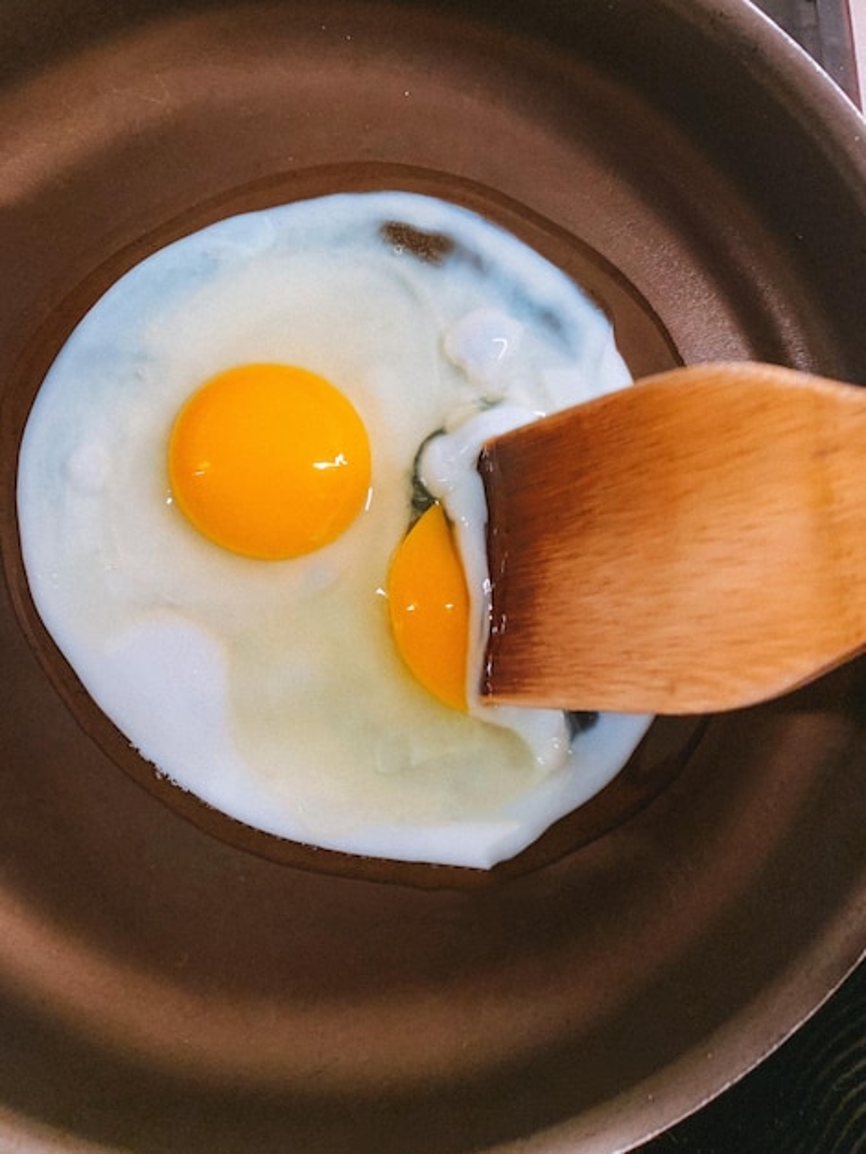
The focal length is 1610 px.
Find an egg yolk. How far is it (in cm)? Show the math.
Location: (432, 607)
Endpoints: (422, 515), (446, 705)
Size in the image = sqrt((446 - 422)^2 + (705 - 515)^2) = 192 px
Actual size: about 3.8 cm
Depth = focal length * actual size / size in the image = 1610 * 3.8 / 192 = 31.9 cm
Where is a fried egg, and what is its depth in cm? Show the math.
Location: (312, 518)
Endpoints: (273, 209), (356, 850)
Size in the image = sqrt((356 - 273)^2 + (850 - 209)^2) = 646 px
Actual size: about 12.9 cm
Depth = focal length * actual size / size in the image = 1610 * 12.9 / 646 = 32.2 cm
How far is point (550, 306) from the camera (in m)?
0.33
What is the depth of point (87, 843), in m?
0.33
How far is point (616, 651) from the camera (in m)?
0.29
